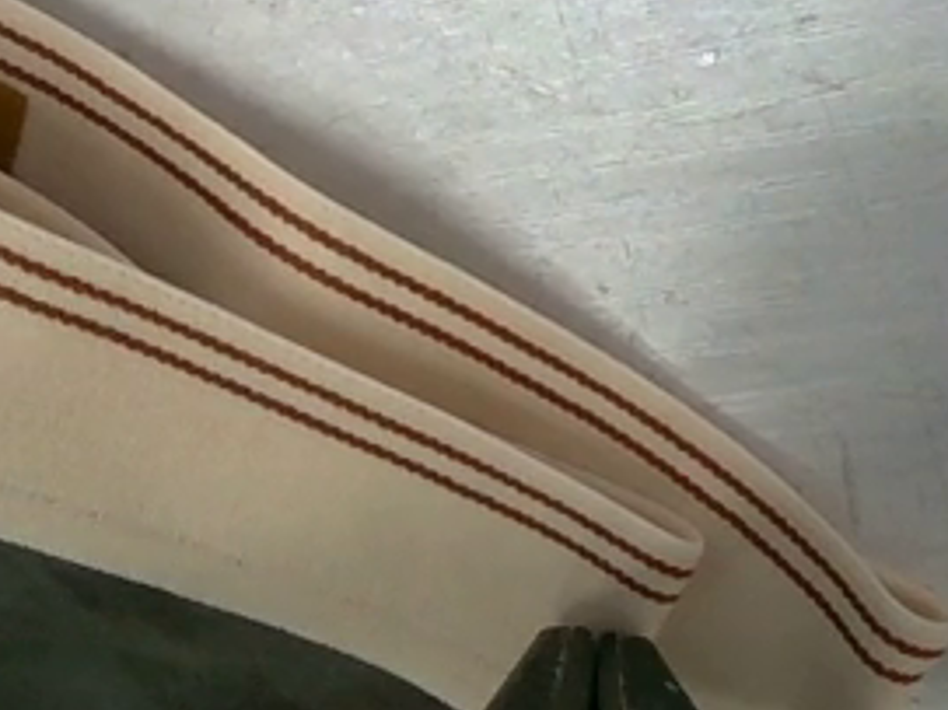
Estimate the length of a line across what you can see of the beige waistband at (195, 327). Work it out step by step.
Real span ≈ 4.7 cm
Edges: (78, 558), (276, 169)
Apparent span = √((276 − 78)² + (558 − 169)²) = 436 px
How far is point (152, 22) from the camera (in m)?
0.143
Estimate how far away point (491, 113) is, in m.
0.138
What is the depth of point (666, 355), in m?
0.144
